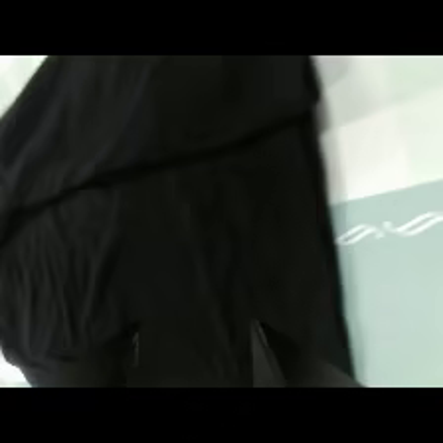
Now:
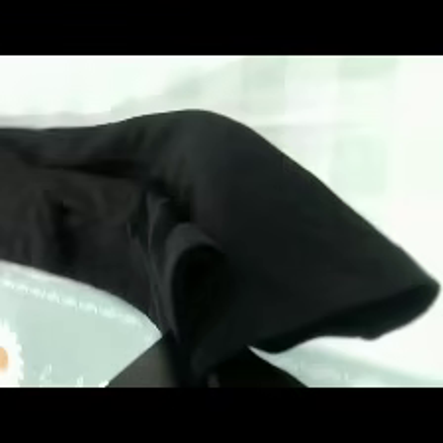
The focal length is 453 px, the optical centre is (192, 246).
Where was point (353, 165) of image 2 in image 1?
out of view
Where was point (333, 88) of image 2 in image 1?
out of view
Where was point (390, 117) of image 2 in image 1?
out of view
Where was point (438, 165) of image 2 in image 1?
out of view
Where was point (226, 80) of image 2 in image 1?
out of view
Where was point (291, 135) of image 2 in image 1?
out of view
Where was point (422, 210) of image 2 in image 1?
out of view
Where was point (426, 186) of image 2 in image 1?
out of view
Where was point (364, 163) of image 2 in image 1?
out of view
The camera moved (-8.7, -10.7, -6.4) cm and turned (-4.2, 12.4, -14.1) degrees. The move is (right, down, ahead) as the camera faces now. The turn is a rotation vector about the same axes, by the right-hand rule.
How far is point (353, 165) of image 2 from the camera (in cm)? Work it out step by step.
In image 1: out of view, so can't triangulate
Depth by eye ≈ 31.5 cm
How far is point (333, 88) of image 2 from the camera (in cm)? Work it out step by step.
In image 1: out of view, so can't triangulate
Depth by eye ≈ 31.5 cm
